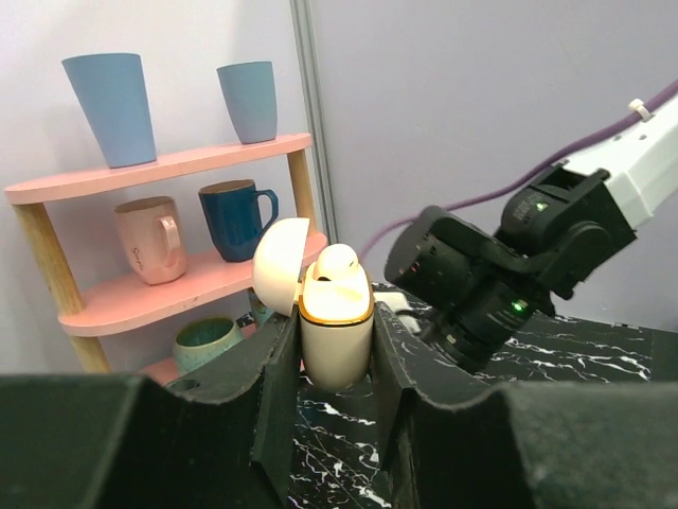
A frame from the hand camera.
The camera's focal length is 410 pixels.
The estimated depth of the spot at pixel 22,124 from the camera is 53.8 centimetres.
The estimated depth of the spot at pixel 239,100 from the camera is 57.0 centimetres.
The estimated depth of the spot at pixel 575,83 from the camera is 65.9 centimetres.
The estimated depth of the spot at pixel 342,265 from the camera is 12.9 centimetres.
The estimated depth of the spot at pixel 192,89 from the camera is 72.3 centimetres.
